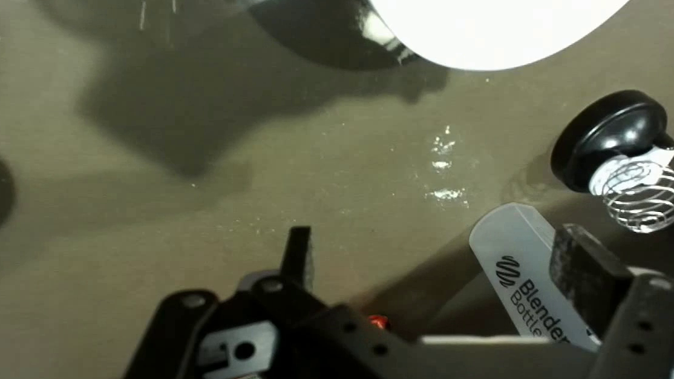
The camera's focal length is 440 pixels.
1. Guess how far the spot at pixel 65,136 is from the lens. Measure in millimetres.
256 millimetres
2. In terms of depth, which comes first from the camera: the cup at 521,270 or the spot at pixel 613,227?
the cup at 521,270
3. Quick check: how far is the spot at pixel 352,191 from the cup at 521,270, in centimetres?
15.5 centimetres
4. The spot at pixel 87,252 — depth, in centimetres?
31.5 centimetres
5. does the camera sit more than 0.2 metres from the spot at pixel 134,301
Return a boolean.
true
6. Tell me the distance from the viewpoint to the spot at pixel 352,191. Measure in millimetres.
347 millimetres
